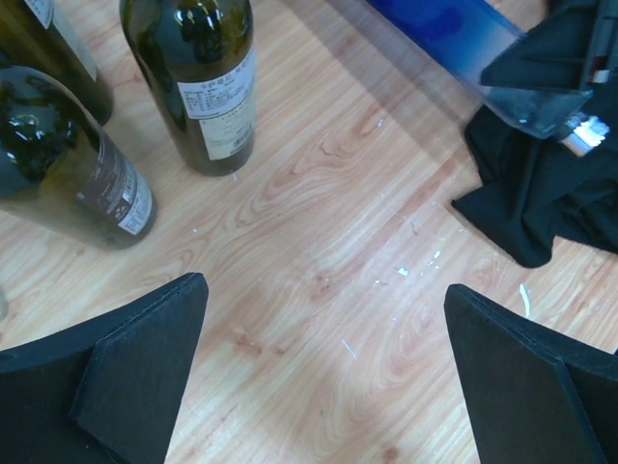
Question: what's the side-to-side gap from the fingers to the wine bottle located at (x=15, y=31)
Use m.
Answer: Left by 0.198 m

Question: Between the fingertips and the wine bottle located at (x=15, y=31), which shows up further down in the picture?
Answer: The fingertips

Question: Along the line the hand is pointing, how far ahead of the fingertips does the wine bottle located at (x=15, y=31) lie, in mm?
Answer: 180 mm

